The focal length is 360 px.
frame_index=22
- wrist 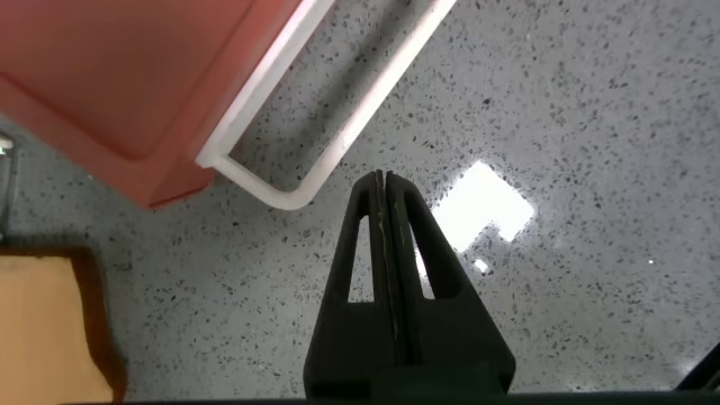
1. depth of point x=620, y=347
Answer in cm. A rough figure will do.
approx. 25 centimetres
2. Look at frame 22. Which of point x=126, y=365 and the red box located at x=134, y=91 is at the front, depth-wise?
the red box located at x=134, y=91
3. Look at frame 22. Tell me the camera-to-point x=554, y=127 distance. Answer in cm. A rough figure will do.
approx. 23 centimetres
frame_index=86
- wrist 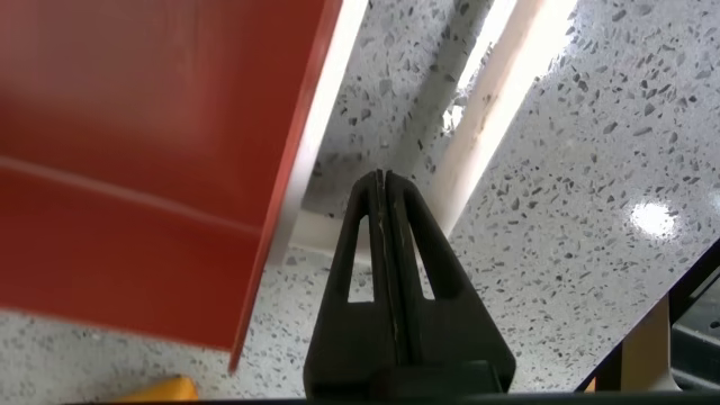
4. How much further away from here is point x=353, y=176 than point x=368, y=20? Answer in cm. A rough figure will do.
approx. 2 centimetres
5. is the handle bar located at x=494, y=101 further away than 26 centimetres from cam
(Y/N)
N
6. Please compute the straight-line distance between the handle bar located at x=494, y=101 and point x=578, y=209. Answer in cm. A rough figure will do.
approx. 6 centimetres
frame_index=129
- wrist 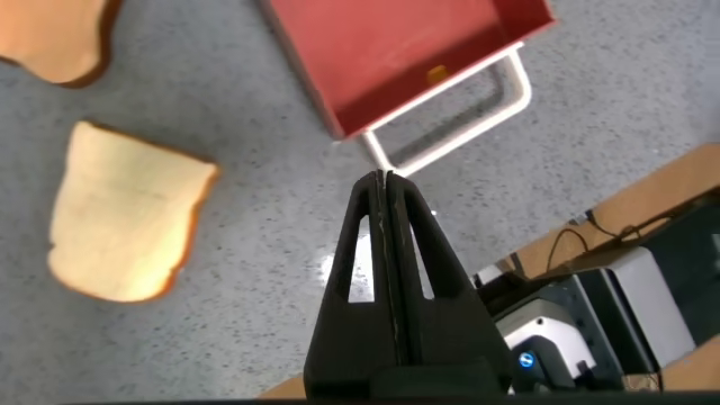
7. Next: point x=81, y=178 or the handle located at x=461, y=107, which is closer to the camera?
point x=81, y=178
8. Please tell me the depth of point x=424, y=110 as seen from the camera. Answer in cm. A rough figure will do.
approx. 34 centimetres
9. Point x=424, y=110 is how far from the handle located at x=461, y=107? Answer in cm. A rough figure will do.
approx. 4 centimetres
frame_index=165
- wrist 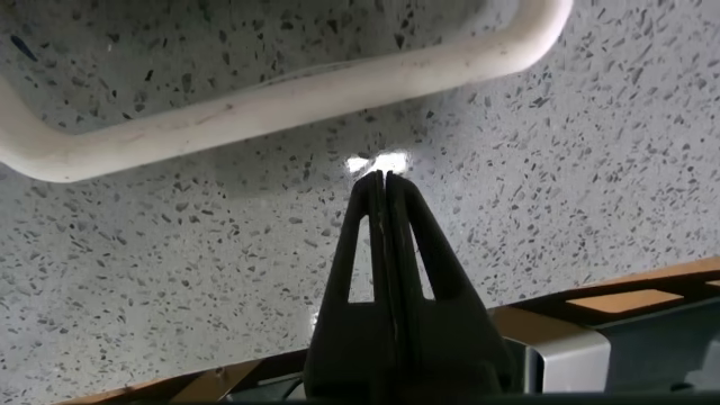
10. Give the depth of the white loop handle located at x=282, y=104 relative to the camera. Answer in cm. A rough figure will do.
approx. 9 centimetres
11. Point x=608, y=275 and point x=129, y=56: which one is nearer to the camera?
point x=129, y=56
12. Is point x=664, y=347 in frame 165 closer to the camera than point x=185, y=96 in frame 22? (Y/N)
N
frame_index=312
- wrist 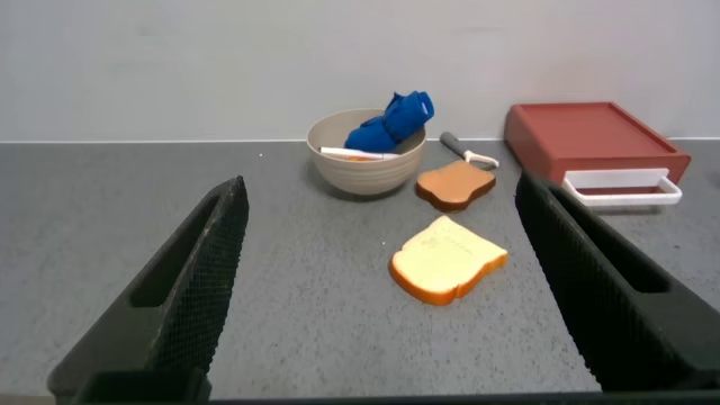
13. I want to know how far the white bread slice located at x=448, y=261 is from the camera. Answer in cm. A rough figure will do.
approx. 46 centimetres
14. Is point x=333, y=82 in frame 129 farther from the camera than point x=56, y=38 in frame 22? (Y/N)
Y
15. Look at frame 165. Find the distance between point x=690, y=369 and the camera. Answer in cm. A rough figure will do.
approx. 29 centimetres
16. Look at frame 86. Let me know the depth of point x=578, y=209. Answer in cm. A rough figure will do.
approx. 15 centimetres
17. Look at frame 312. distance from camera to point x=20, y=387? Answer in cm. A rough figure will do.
approx. 37 centimetres
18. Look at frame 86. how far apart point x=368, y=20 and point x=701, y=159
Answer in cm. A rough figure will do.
approx. 14 centimetres
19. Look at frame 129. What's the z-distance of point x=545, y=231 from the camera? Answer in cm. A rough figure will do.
approx. 37 centimetres
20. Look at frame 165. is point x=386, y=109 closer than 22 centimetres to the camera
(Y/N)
Y
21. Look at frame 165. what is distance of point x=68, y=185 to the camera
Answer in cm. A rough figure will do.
approx. 13 centimetres
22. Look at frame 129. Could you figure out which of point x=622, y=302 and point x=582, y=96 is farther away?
point x=622, y=302
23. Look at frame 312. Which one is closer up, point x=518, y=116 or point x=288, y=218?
point x=288, y=218
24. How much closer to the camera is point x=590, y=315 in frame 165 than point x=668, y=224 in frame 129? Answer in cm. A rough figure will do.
15 centimetres
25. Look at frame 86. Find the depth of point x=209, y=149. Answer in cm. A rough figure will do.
approx. 13 centimetres
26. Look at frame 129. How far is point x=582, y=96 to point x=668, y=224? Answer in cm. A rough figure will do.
approx. 21 centimetres
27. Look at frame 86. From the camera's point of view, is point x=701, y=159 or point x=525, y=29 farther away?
point x=701, y=159
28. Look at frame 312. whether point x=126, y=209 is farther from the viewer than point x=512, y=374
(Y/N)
Y
